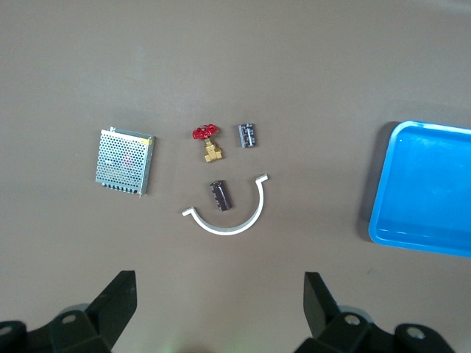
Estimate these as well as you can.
required vertical fingertip shift to the dark cylindrical capacitor located at (218,187), wrist frame: up: 0.8 cm
the dark cylindrical capacitor located at (218,187) distance along gripper axis: 44.0 cm
side shift to align with the dark cylindrical capacitor located at (218,187): left: 3.2 cm
